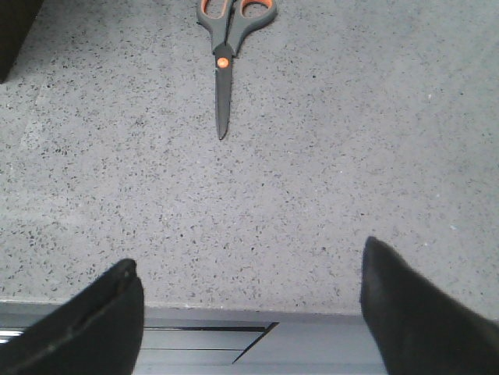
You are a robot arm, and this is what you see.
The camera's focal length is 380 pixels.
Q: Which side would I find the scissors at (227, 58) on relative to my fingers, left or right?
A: Left, that's it.
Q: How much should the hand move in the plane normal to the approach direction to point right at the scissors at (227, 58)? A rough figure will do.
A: It's 0.02 meters left and 0.05 meters up in the gripper's frame.
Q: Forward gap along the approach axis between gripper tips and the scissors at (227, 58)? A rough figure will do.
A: 0.27 meters more.
